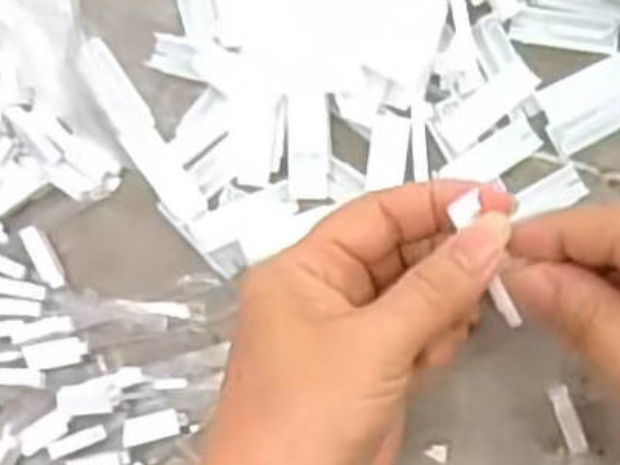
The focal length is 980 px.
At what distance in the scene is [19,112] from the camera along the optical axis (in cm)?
39.9

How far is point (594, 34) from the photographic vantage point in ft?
1.26

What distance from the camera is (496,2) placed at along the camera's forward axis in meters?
0.39

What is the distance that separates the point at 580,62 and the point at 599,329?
14.4 centimetres

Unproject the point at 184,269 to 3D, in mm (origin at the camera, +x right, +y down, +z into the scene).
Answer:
(-50, 15, 400)

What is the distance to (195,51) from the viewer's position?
400 millimetres

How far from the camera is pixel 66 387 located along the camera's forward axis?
0.38m

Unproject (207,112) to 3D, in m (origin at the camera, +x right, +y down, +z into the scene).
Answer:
(-0.040, -0.046, 0.399)

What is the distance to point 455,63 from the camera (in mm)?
384

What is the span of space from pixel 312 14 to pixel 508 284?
0.14 meters

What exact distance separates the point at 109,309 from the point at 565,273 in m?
0.19

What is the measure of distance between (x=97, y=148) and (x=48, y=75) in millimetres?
33

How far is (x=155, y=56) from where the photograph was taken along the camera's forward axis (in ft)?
1.37

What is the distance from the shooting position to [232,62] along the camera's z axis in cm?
38.9

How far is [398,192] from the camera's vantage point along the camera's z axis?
30.7cm

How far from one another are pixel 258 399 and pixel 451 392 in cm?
12.4

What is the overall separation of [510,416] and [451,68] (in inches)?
5.33

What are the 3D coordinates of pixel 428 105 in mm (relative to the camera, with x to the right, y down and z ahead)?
(46, -49, 386)
